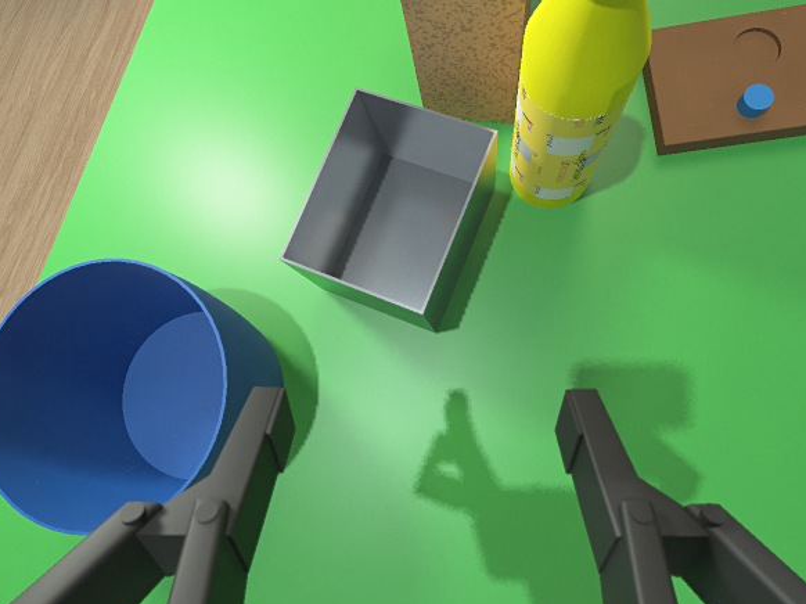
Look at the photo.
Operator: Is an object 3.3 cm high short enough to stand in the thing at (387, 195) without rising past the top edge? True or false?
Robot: True.
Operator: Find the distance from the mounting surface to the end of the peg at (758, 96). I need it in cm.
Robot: Approx. 0.9 cm.
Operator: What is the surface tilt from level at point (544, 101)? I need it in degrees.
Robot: Approx. 90°.
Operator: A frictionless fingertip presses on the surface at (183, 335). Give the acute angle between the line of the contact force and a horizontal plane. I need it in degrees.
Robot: Approx. 90°.
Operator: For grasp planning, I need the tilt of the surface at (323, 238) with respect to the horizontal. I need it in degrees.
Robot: Approx. 90°.
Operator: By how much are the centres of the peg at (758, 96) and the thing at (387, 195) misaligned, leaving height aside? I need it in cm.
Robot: Approx. 23.9 cm.
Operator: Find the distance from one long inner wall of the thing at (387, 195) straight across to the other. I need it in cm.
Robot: Approx. 8.4 cm.
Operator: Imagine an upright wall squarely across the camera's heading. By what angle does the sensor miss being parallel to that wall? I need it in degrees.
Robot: Approx. 75°.
